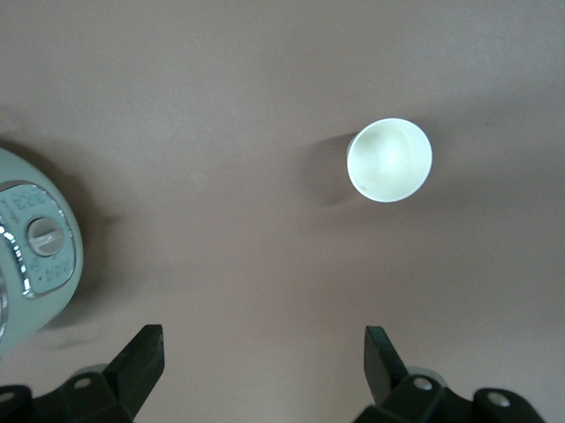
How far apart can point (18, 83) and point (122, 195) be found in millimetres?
169

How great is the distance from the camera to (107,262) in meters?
0.44

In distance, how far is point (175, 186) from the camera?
0.41m

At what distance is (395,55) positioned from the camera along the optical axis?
14.46 inches

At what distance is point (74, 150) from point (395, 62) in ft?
1.26

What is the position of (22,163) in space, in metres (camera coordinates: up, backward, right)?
(0.058, -0.378, -0.293)

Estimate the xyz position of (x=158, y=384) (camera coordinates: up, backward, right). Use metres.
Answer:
(-0.245, -0.490, -0.183)

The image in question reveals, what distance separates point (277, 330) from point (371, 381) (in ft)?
1.10

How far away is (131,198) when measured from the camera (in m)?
0.42

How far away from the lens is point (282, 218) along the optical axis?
41.9 centimetres

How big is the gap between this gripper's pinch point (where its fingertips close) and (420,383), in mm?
80

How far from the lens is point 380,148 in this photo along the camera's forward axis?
15.37 inches

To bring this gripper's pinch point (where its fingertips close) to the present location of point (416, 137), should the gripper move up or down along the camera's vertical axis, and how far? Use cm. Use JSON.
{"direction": "up", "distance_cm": 13.5}

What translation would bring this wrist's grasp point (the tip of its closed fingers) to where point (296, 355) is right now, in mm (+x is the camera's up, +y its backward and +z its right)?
(-130, -303, 25)

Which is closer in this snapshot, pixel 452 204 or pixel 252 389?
pixel 452 204

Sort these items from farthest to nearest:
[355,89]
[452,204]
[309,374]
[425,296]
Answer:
1. [309,374]
2. [425,296]
3. [452,204]
4. [355,89]

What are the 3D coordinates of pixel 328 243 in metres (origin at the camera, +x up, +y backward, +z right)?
(-0.035, -0.424, 0.054)

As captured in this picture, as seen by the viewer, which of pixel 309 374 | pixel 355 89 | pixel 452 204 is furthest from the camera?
pixel 309 374

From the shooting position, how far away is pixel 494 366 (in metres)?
0.46

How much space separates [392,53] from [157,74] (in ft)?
0.85

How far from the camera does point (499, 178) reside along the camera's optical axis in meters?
0.40

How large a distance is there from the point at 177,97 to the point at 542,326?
0.54 meters

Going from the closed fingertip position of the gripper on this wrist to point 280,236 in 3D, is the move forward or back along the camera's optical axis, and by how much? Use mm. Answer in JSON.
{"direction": "forward", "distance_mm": 260}

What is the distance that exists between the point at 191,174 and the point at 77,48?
0.18 m

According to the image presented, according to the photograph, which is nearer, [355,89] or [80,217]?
[355,89]

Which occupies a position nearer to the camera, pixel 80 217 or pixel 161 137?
pixel 161 137

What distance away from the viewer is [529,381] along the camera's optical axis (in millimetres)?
462
